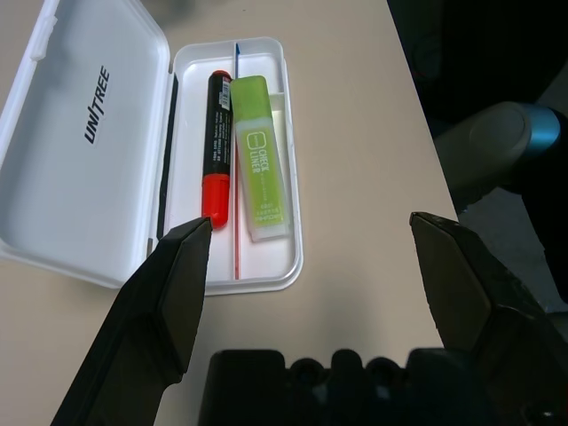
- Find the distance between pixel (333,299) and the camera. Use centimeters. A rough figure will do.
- 20 centimeters
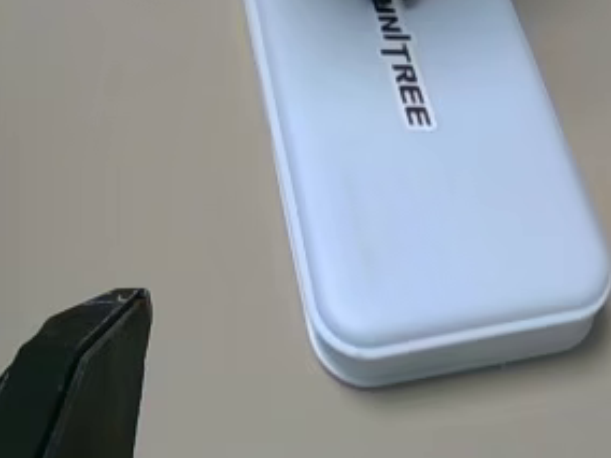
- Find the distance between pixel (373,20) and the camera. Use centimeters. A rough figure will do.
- 28 centimeters
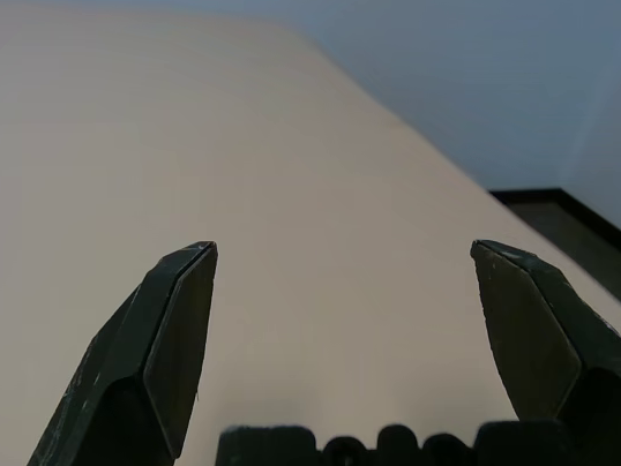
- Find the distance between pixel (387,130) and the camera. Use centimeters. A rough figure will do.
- 45 centimeters
